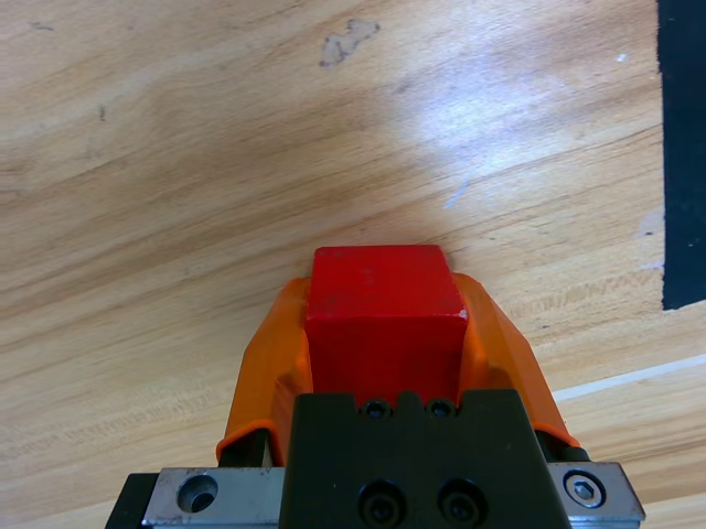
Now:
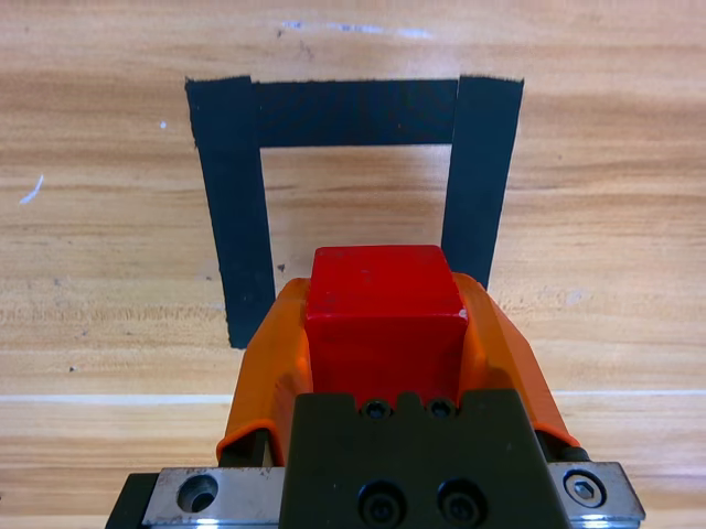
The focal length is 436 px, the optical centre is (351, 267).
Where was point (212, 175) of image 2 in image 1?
[673, 102]
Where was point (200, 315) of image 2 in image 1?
[631, 282]
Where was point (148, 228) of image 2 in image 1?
[584, 194]
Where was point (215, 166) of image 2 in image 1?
[680, 89]
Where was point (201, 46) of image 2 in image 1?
out of view
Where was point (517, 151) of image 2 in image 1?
out of view
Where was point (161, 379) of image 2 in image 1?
[573, 370]
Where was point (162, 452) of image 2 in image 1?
hidden
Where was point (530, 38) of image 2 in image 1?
out of view
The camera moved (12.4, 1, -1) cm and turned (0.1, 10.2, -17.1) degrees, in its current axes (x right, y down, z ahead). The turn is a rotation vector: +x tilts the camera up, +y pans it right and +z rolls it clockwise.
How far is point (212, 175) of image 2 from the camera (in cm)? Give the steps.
Match in image 1: (673, 102)
Lens distortion: small
Corrected for the turn = (673, 102) rotated by (-0.1, -10.2, 17.1) degrees = (596, 201)
Parallax in x = 596 - 212 = 384 px
Pixels from centre = 596 - 351 = 245 px
Depth = (focal length × move right - pixels from centre × move ahead) / parallax = (436 × 12.4 - 245 × (-1)) / 384 = (5406.4 - (-245)) / 384 = 5651.4 / 384 = 14.7 cm
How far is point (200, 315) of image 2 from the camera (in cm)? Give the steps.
Match in image 1: (631, 282)
Lens distortion: small
Corrected for the turn = (631, 282) rotated by (-0.1, -10.2, 17.1) degrees = (518, 345)
Parallax in x = 518 - 200 = 318 px
Pixels from centre = 518 - 351 = 167 px
Depth = (focal length × move right - pixels from centre × move ahead) / parallax = (436 × 12.4 - 167 × (-1)) / 318 = (5406.4 - (-167)) / 318 = 5573.4 / 318 = 17.5 cm
